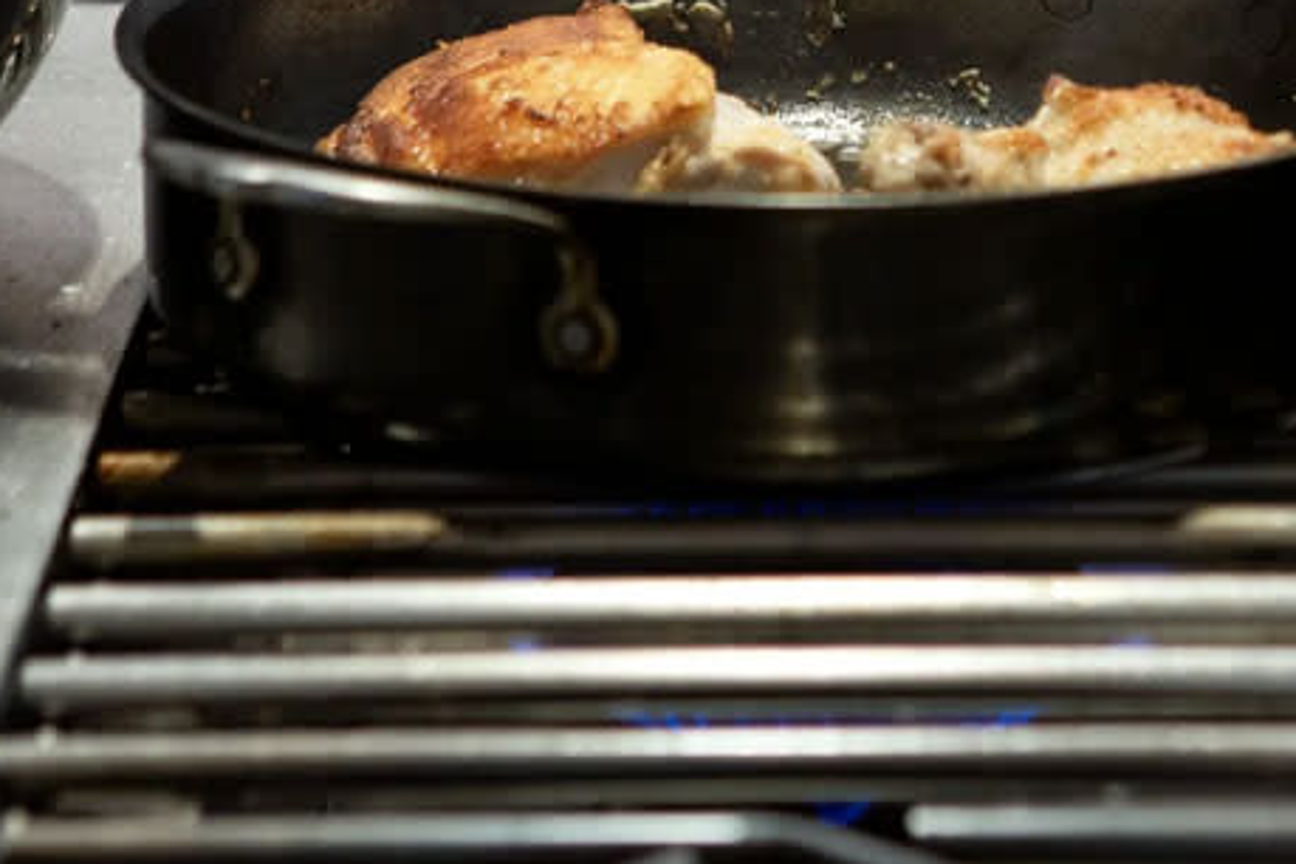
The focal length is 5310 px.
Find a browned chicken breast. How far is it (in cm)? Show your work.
Location: (574, 114)
Edge pixels: (365, 100), (831, 168)
Size in the image = sqrt((831 - 365)^2 + (168 - 100)^2) = 471 px
True size: about 10.9 cm
Depth = focal length * true size / size in the image = 5310 * 10.9 / 471 = 122.9 cm
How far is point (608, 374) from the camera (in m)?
1.13
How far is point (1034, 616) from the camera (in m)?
1.11
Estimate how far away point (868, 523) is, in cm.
114.5
